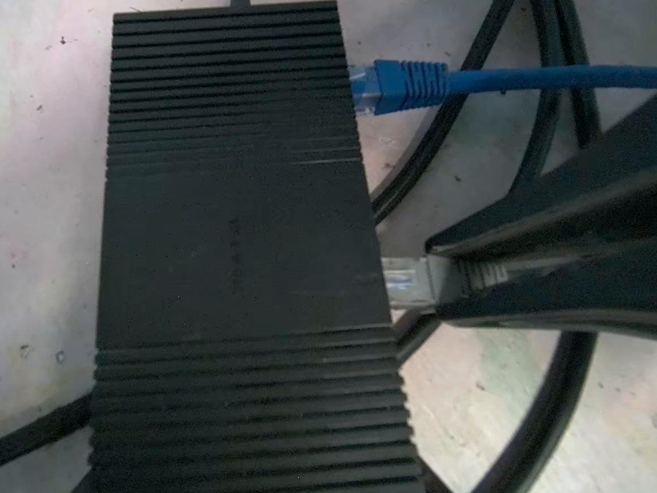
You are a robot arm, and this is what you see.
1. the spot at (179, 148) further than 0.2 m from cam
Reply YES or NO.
NO
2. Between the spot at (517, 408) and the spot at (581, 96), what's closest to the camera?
The spot at (517, 408) sits closer.
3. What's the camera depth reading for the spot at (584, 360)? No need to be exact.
I'd estimate 0.13 m.
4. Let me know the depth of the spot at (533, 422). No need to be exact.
0.12 m.
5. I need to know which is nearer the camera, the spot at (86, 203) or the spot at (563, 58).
The spot at (86, 203) is closer.
